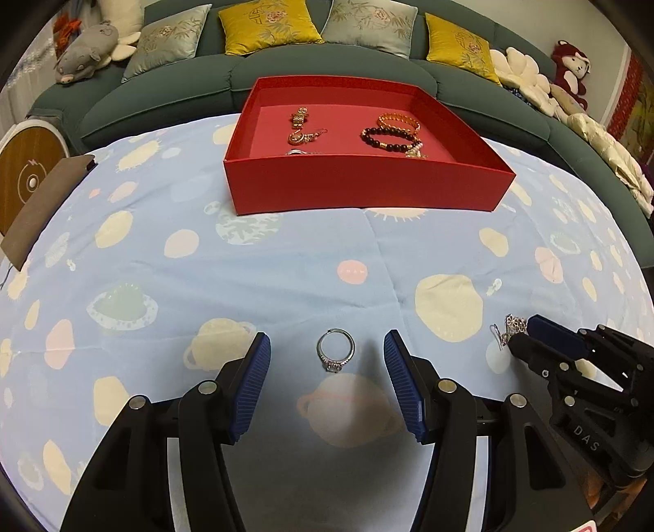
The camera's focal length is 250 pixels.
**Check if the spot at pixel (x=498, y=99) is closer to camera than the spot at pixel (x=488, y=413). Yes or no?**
No.

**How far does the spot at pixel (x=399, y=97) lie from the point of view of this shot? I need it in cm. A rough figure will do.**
30 centimeters.

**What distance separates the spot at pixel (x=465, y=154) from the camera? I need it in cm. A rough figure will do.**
23 centimeters.

